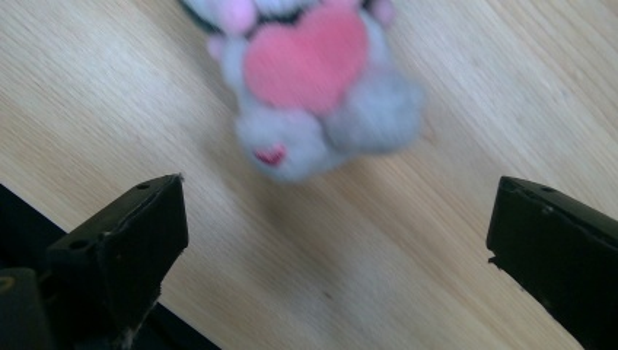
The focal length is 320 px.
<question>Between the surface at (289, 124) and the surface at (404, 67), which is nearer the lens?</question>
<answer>the surface at (289, 124)</answer>
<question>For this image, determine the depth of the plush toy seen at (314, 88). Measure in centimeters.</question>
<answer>7.9 centimetres</answer>
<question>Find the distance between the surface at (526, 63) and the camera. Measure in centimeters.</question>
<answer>12.3 centimetres</answer>
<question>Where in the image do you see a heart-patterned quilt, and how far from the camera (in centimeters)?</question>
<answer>heart-patterned quilt not found</answer>
